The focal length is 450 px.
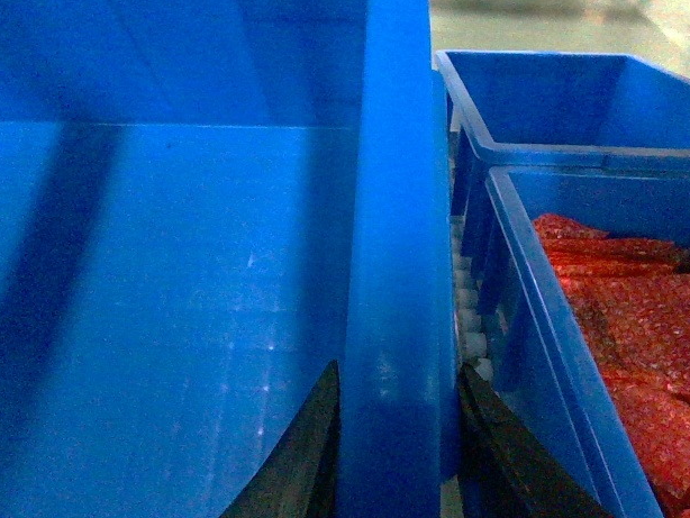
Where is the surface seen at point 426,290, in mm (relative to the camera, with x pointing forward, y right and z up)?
(83, 15, -6)

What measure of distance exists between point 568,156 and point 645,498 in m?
0.324

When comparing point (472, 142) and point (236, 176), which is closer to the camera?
point (236, 176)

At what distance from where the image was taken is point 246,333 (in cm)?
24.0

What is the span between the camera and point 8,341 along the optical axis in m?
0.245

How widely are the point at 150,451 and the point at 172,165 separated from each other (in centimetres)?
17.1

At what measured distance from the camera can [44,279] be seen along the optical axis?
0.861ft

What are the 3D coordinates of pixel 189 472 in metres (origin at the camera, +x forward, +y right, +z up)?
(0.205, -0.071, -0.098)

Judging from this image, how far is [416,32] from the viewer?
111 millimetres

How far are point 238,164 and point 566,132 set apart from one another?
2.495 feet

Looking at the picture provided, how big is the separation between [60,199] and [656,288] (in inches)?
17.75

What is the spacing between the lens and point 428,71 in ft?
0.338

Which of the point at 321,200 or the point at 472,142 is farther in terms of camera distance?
the point at 472,142

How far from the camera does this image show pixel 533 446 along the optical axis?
0.073m

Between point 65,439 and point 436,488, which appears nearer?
point 436,488

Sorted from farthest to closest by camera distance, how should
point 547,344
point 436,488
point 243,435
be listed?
point 547,344, point 243,435, point 436,488

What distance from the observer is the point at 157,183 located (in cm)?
28.7

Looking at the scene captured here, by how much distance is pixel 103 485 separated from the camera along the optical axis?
8.03 inches

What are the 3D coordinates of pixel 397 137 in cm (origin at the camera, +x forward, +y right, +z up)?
(9.5, 1.1, 2.6)

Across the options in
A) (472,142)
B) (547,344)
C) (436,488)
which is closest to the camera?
(436,488)

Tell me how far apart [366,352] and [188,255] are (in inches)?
8.28

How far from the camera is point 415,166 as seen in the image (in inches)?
3.65

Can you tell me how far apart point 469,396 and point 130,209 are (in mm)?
258
